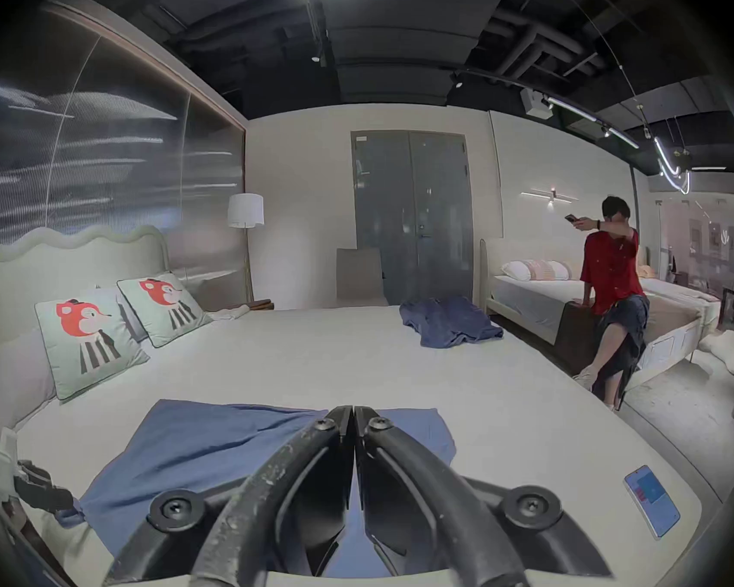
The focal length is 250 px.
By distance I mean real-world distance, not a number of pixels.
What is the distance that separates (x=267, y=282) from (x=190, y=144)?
1836 mm

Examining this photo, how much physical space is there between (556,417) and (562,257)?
128.97 inches

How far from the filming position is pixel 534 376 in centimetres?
52.6

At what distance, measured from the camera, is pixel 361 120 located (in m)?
2.602

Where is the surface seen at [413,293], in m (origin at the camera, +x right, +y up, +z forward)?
(0.577, 0.008, 3.001)

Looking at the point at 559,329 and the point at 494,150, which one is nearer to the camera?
the point at 559,329

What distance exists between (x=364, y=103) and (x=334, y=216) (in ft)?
5.232

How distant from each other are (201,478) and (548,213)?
405.9cm

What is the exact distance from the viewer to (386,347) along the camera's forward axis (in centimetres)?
78.1

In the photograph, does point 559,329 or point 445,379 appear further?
point 559,329

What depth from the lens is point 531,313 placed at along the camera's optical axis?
185.7 centimetres

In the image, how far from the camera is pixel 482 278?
112.76 inches

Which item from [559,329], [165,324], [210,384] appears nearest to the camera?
[210,384]

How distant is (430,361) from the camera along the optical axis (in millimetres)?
666

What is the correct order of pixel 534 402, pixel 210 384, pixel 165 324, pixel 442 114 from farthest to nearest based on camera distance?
pixel 442 114 → pixel 165 324 → pixel 210 384 → pixel 534 402

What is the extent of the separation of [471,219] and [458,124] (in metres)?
1.313

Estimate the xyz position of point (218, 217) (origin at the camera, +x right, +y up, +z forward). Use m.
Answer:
(-1.542, 0.823, 2.202)

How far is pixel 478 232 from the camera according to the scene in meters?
2.865

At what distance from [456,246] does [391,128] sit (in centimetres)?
169.0

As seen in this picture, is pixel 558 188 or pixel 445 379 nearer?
pixel 445 379

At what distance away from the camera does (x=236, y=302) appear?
2.481 meters

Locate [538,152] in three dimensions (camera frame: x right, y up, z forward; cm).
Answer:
(248.1, 206.6, 261.7)

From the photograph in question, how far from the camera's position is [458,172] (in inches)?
107.54
